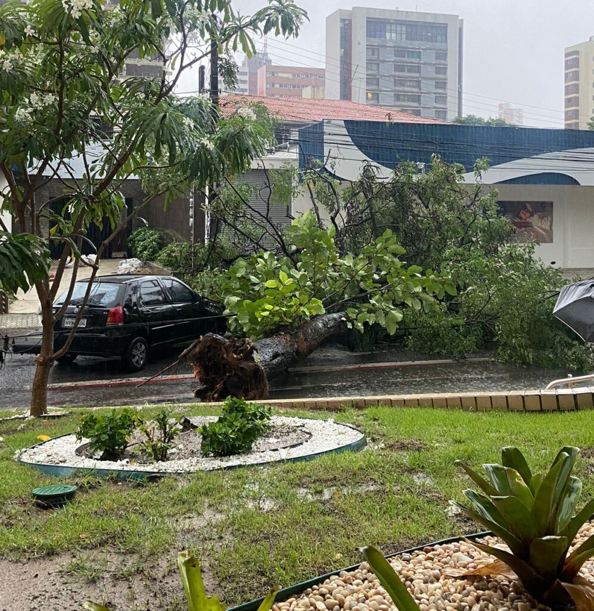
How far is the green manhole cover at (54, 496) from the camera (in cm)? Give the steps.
Endpoints: (32, 496), (77, 490)
Physical span ≈ 25.6 cm
Span in pixels = sqrt((77 - 32)^2 + (496 - 490)^2) = 45 px
Focal length ≈ 750 px
Depth = focal length * physical span / span in pixels = 750 * 25.6 / 45 = 426.7 cm
